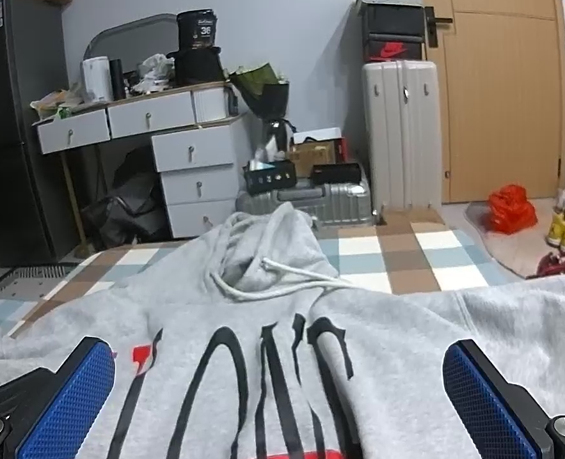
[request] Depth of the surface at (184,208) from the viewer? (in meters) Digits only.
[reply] 1.49
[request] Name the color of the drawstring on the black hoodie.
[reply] The hoodie is grey; its drawstring is white.
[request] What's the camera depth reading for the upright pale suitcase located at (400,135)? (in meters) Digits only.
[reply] 1.30
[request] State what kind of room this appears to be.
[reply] A bedroom.
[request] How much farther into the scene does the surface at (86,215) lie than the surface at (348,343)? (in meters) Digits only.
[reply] 1.30
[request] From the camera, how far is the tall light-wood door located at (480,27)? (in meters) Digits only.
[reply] 1.49
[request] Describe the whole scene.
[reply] A grey garment with large black markings and touches of red is spread out in front of the gripper, on top of a checked cover. Behind it are a cluttered white dressing table with drawers, luggage with boxes piled on it, and a wooden door. A red plastic bag sits on the floor to the right.
